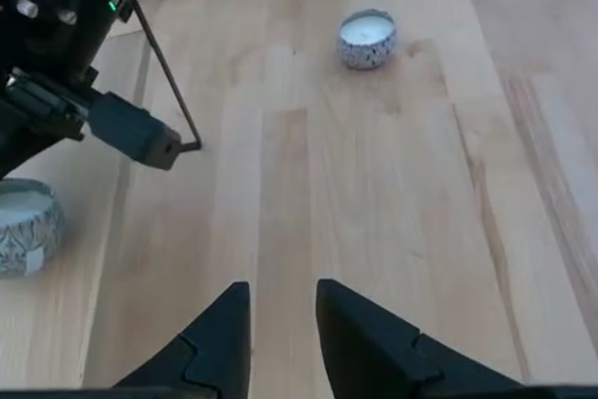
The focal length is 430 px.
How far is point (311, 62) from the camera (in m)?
0.488
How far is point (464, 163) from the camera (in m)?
0.375
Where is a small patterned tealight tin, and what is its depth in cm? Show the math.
Pixel: (369, 28)
Endpoints: (337, 39), (396, 39)
Span in pixels = 396 - 337 = 59 px
True span ~ 6.0 cm
Depth = focal length * true span / span in pixels = 430 * 6.0 / 59 = 43.7 cm
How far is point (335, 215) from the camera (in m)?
0.381
